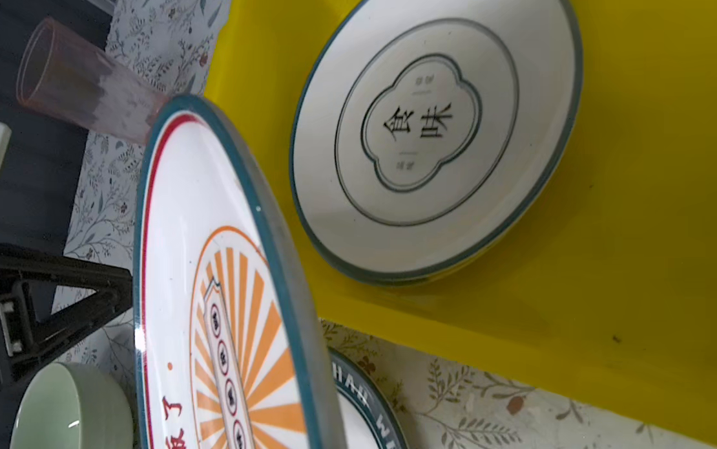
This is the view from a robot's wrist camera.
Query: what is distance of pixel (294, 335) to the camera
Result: 7.0 centimetres
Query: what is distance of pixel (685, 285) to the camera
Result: 20.3 centimetres
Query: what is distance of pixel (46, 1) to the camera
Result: 69.2 centimetres
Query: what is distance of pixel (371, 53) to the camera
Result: 33.3 centimetres
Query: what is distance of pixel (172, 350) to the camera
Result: 18.7 centimetres
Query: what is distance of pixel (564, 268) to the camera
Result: 23.6 centimetres
